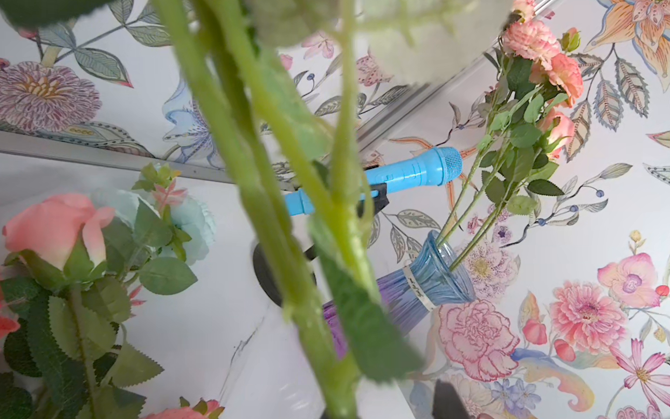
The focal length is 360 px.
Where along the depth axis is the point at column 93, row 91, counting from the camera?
38.7 cm.

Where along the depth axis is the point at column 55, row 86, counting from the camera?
36.3 cm.

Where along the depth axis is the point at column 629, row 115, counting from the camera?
53.6 cm.

